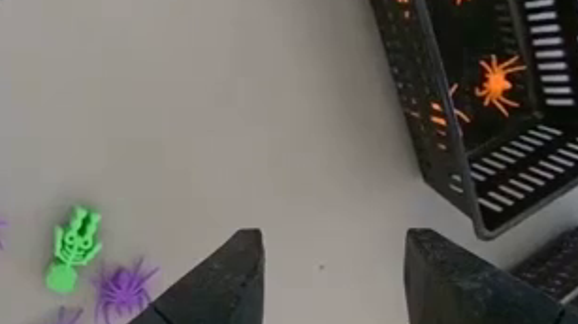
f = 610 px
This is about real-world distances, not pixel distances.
Measured point to point, the spot at (262, 117) and the spot at (334, 270) are 9 centimeters apart.
Seen from the camera, the spot at (343, 211) lies at a depth of 31 centimeters.
distance from the spot at (343, 211) to the spot at (334, 68) is roughly 7 centimeters
